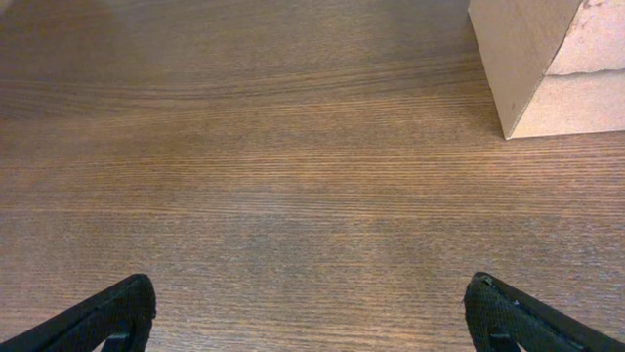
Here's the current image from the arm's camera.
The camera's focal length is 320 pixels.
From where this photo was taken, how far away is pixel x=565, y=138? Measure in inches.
7.8in
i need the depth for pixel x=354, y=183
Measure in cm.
21.2cm
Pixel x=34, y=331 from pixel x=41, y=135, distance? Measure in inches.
12.9in
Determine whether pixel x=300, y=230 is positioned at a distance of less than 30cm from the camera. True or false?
True
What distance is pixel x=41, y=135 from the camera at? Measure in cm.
30.4cm
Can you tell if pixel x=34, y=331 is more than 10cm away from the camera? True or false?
False
